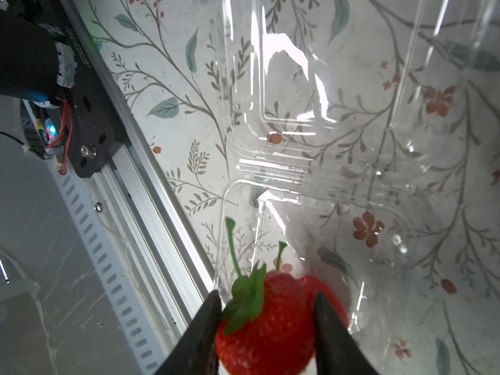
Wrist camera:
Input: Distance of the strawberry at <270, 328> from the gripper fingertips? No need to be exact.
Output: It's 2 cm.
